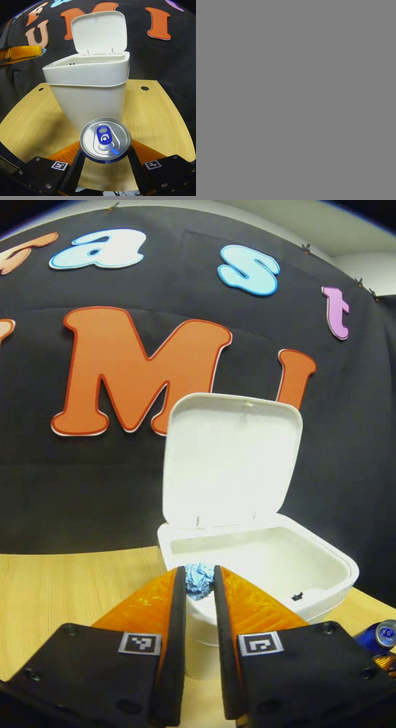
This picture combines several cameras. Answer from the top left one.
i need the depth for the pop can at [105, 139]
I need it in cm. 10.9
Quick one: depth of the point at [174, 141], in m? 0.228
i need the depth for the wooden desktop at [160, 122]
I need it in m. 0.319
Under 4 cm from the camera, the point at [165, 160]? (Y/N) N.
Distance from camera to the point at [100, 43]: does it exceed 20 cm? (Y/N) Y.
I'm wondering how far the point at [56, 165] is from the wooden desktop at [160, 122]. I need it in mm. 389
